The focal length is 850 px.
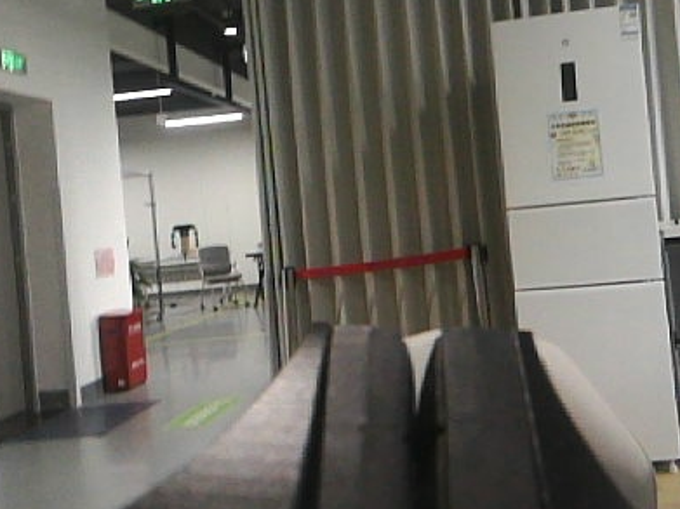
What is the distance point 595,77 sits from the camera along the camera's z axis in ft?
10.304

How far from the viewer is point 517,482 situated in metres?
0.081

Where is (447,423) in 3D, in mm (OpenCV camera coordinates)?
(11, 18, 90)

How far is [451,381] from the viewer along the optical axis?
0.319 ft

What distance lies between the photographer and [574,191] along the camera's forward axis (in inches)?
125.82

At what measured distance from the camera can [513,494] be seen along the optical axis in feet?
0.261

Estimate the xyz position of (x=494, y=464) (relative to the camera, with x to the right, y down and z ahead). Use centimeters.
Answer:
(1.5, 2.0, 8.3)

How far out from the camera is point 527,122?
10.550ft

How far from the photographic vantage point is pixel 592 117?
3.156 metres

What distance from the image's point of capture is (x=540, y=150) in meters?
3.214

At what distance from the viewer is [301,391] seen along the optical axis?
0.095 meters

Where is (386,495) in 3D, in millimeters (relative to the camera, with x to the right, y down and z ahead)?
(5, 23, 82)
